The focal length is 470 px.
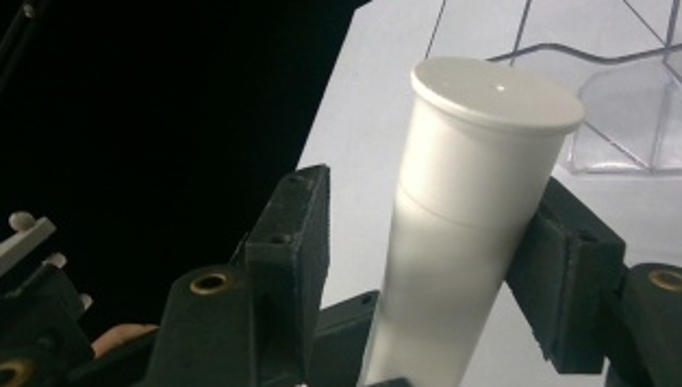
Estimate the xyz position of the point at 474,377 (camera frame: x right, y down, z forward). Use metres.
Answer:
(0.066, 0.090, 0.232)

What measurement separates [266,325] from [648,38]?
233 mm

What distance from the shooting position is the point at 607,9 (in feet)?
0.790

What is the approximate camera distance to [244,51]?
1163mm

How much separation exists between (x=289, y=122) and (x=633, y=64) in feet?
3.443

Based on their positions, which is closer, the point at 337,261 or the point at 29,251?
the point at 29,251

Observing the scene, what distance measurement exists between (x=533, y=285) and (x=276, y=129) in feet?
3.796

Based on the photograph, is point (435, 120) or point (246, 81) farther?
point (246, 81)

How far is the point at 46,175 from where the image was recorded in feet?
3.237

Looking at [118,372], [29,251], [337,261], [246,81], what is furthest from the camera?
[246,81]

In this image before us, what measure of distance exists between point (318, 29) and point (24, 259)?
1.196 metres

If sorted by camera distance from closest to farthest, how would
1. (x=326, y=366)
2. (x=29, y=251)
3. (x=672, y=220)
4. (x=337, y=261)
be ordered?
(x=326, y=366)
(x=29, y=251)
(x=672, y=220)
(x=337, y=261)

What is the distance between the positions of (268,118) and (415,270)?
114.3 centimetres

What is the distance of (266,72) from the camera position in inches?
46.83

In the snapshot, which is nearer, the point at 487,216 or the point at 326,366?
the point at 487,216

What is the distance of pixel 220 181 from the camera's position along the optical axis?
1143mm

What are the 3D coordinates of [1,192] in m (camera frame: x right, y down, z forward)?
(-0.657, -0.003, 0.956)

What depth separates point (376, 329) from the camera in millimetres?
99

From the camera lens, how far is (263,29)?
3.889 feet

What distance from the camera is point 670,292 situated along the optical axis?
6.3cm

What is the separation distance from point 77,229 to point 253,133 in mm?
428

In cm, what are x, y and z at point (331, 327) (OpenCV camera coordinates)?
(-0.2, 2.9, 10.3)

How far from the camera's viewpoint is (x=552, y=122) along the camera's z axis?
0.224 feet
